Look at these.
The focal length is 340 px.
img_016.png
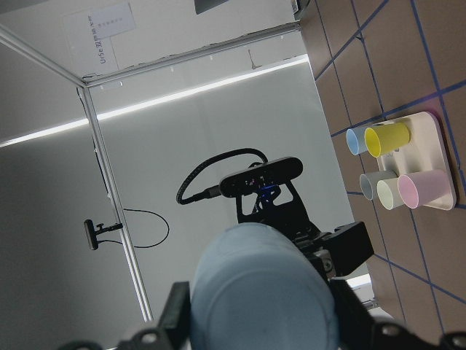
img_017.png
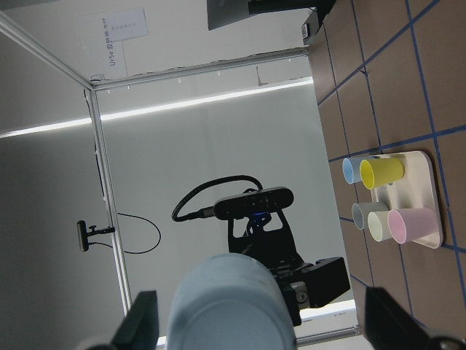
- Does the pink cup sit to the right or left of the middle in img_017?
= right
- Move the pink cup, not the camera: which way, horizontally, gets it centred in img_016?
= left
